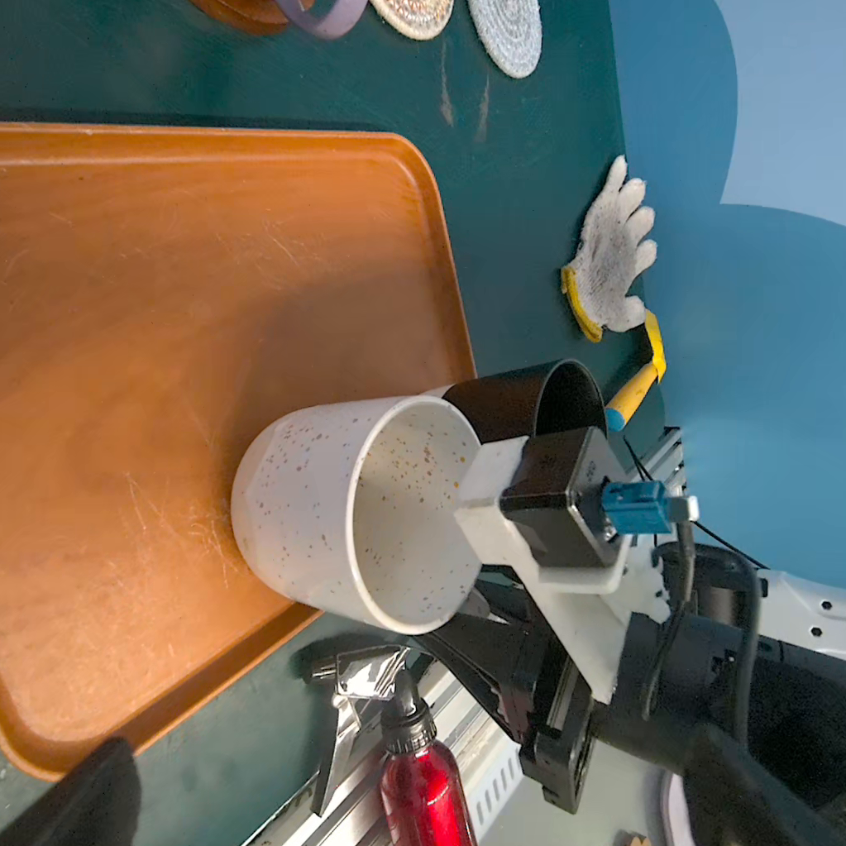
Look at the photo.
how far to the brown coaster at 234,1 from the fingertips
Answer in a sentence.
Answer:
The straight-line distance between the gripper tips and the brown coaster at 234,1 is 30.0 centimeters.
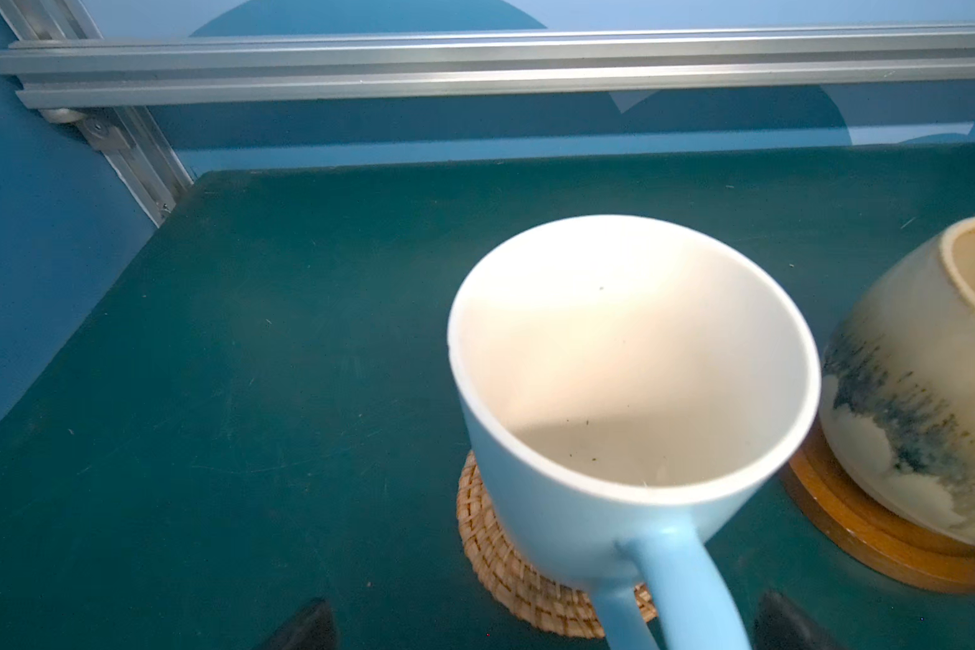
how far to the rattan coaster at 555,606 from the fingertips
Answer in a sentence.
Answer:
The straight-line distance between the gripper tips and the rattan coaster at 555,606 is 6.9 centimeters.
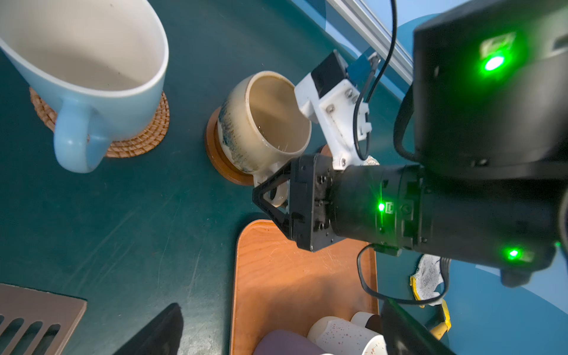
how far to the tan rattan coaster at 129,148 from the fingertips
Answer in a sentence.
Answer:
The straight-line distance between the gripper tips and the tan rattan coaster at 129,148 is 20.8 centimeters.
